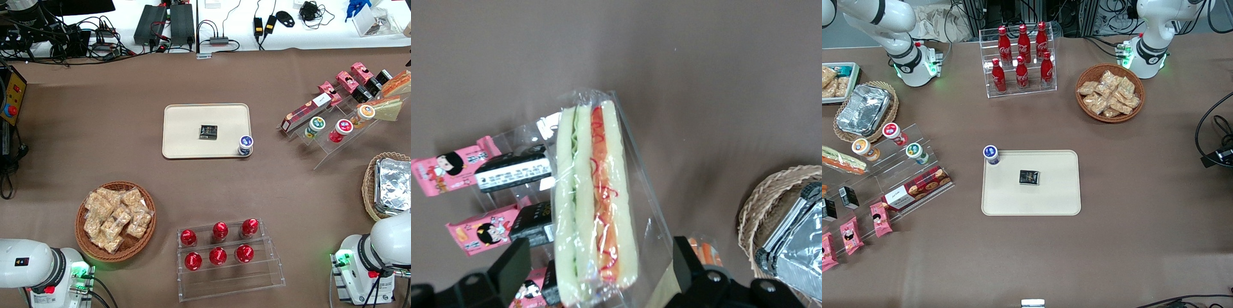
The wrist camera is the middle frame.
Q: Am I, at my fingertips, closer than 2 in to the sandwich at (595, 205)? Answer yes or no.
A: yes
